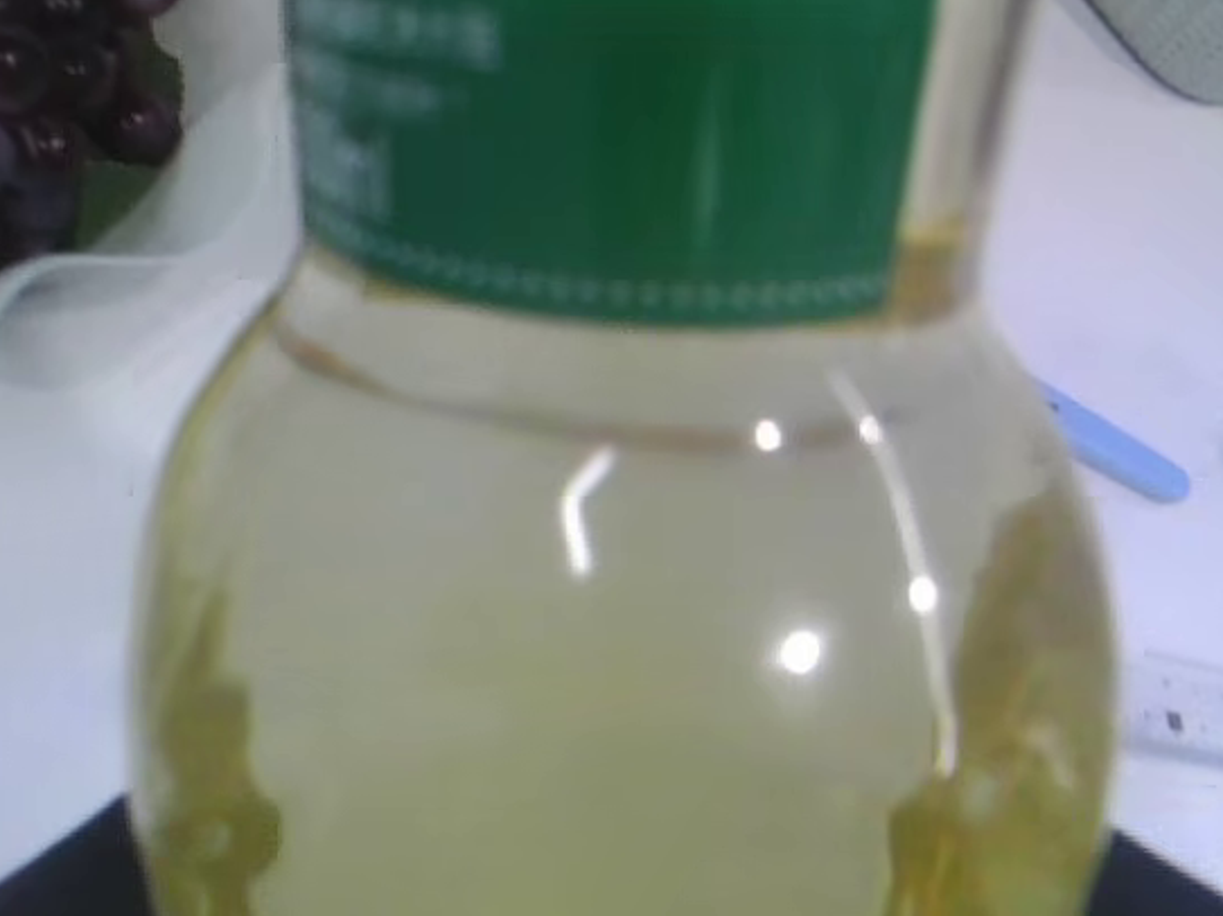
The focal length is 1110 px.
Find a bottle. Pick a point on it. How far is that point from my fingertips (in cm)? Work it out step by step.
Where the fingertips would meet: pixel (588, 716), depth ≈ 12.0 cm
Bottle: pixel (775, 526), depth ≈ 30.7 cm
Ahead = object depth - fingertip depth = 30.7 - 12.0 = 18.7 cm
Right of the fingertips ≈ 5.5 cm
Down from the fingertips ≈ -0.3 cm
Straight-line distance = √(ahead² + right² + down²) = √(18.7² + 5.5² + (-0.3)²) = 19.5 cm
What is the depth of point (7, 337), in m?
0.278
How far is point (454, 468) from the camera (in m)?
0.292
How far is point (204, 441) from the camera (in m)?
0.283
